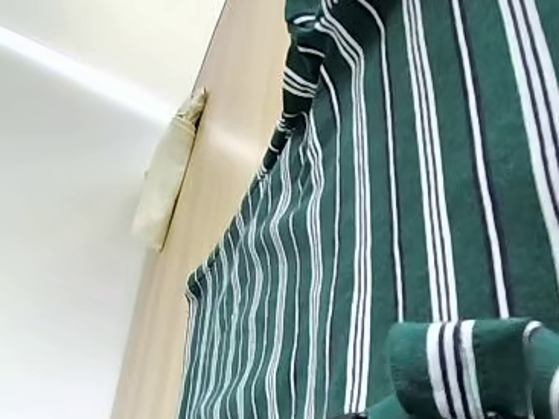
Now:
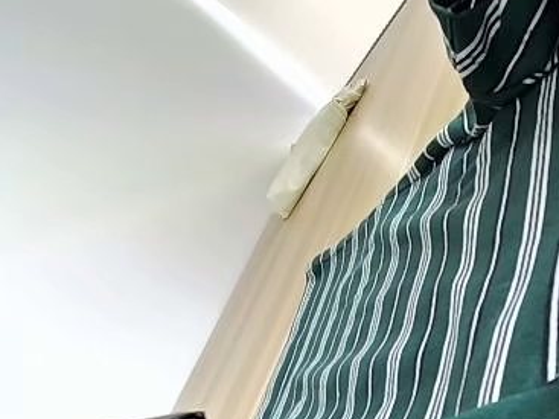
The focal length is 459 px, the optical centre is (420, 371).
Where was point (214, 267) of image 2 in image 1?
[106, 322]
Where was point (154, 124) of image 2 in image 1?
out of view
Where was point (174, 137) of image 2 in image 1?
[21, 197]
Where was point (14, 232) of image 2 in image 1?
out of view
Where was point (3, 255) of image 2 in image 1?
out of view
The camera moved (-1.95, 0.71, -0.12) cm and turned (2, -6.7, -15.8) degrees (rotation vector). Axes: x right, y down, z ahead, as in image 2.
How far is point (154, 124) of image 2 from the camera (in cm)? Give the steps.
Same point in image 1: out of view, so can't triangulate
Depth ~ 72.6 cm
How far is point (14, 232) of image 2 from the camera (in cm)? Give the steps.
Same point in image 1: out of view, so can't triangulate
Depth ~ 59.8 cm
